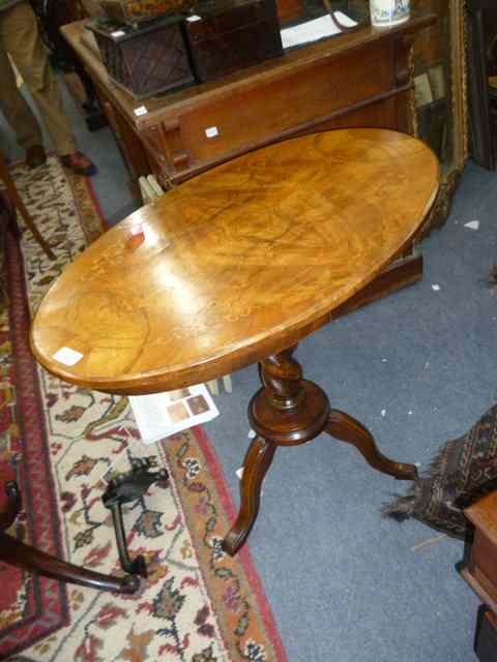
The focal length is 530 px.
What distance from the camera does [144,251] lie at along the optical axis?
1.19 metres

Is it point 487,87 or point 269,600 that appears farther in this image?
point 487,87

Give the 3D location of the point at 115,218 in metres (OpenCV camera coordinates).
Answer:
(-0.81, -0.68, 3.20)

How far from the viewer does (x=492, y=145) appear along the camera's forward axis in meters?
2.70

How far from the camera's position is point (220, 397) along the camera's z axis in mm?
2053

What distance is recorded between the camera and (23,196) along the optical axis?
3.74 metres

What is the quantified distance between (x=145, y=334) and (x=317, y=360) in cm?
121

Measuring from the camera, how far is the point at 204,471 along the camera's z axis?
1.82 metres

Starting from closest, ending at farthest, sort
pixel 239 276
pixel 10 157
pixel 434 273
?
pixel 239 276
pixel 434 273
pixel 10 157

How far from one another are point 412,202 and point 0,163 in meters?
2.21

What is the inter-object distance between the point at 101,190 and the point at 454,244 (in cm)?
230

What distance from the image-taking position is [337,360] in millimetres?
2062

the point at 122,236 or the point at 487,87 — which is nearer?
the point at 122,236

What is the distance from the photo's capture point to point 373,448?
1548 millimetres

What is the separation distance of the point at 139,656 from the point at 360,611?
608mm

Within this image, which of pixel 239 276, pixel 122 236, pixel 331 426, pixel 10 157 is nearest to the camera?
pixel 239 276

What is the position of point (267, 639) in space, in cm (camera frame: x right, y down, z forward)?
(5, 81, 139)

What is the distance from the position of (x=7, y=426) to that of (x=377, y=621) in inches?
62.2

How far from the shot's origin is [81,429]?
2.07 m

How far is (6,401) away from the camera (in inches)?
89.2

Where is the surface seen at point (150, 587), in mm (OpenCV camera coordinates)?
(-289, 756, 1553)

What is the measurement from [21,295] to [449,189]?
225 centimetres

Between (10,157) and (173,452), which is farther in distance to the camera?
(10,157)
